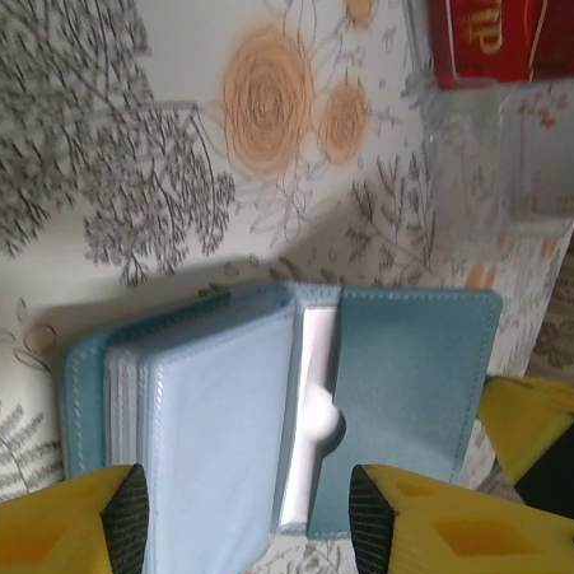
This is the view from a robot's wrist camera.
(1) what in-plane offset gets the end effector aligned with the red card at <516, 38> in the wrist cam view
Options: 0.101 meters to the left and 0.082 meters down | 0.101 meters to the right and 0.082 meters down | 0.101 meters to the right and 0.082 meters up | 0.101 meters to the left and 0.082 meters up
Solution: 0.101 meters to the right and 0.082 meters up
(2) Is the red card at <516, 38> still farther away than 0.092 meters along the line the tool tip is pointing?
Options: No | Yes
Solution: Yes
